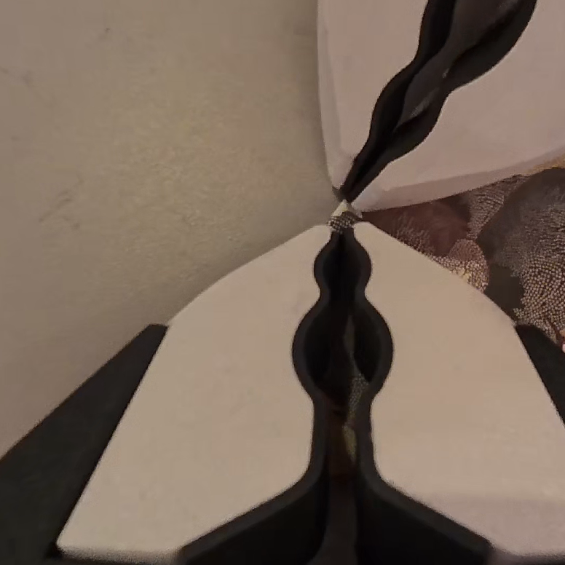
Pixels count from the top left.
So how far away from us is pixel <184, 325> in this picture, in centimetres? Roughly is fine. 10
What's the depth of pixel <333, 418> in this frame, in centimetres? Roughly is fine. 14
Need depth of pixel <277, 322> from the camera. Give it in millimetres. 97
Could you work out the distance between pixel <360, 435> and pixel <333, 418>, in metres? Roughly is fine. 0.07
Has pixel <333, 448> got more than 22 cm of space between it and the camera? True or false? False.
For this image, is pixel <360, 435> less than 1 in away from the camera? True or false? False.
